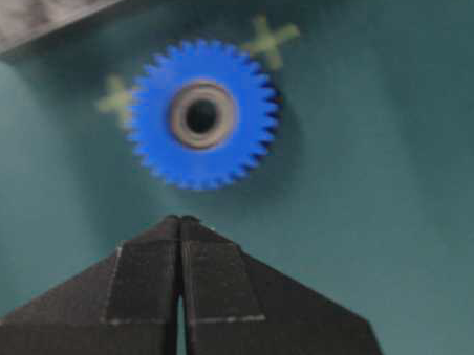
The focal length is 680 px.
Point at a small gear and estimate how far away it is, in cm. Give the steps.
Location: (205, 109)
Endpoints: (132, 109), (276, 121)
Size in pixels = sqrt((276 - 132)^2 + (121 - 109)^2) = 144 px
Real size ≈ 6.1 cm
Depth = focal length * real size / size in pixels = 680 * 6.1 / 144 = 28.8 cm
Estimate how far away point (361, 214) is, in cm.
29.3
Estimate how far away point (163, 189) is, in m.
0.307
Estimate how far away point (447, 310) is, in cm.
28.9
